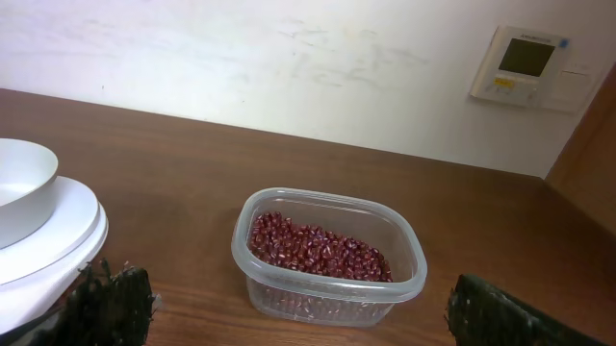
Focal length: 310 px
[INFO] sensor-to-bowl near (29,161) distance (millimeters): 287
[INFO] required lateral move for the bowl near (29,161): left
